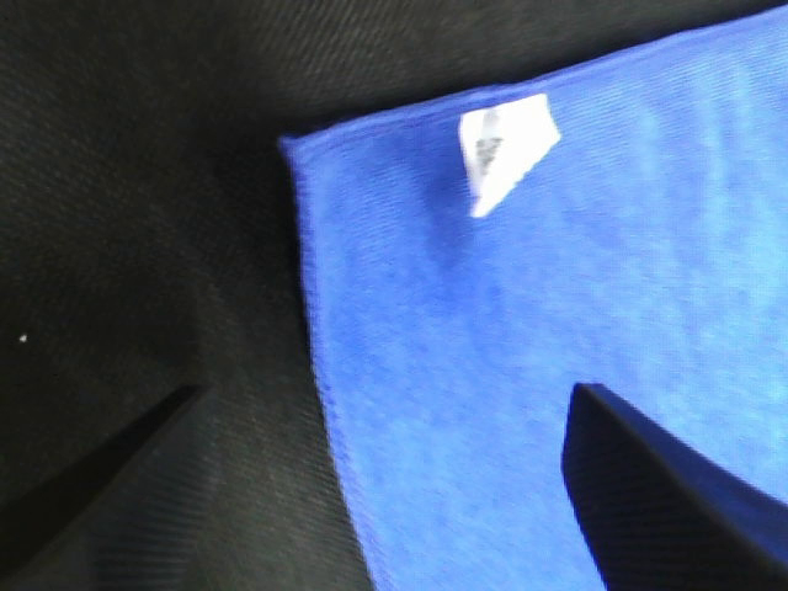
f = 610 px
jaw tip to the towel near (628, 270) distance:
0.11 m.
